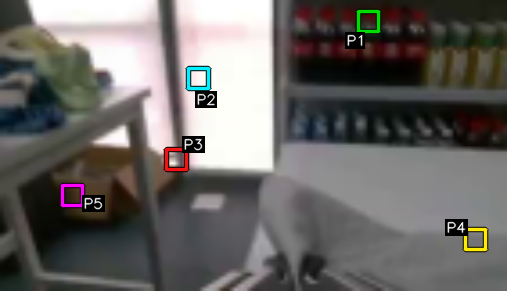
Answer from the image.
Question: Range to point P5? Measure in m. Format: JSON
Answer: {"value_m": 1.81}

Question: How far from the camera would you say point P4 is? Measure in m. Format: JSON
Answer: {"value_m": 0.32}

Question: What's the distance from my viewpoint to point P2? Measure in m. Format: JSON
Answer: {"value_m": 2.06}

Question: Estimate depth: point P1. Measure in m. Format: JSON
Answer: {"value_m": 1.23}

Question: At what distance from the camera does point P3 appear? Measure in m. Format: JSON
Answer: {"value_m": 2.22}

